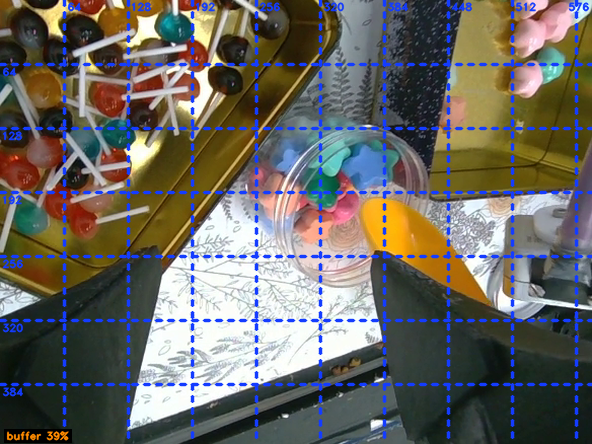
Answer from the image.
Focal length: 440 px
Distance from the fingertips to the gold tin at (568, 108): 0.300 m.
